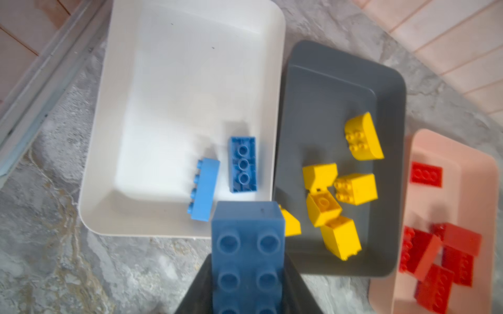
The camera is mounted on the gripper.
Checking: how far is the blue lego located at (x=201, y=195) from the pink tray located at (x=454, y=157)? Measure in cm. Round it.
43
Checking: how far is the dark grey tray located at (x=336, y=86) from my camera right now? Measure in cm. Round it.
28
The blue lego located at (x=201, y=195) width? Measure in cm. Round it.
2
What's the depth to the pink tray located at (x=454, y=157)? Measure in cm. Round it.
31
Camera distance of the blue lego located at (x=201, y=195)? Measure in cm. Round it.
19
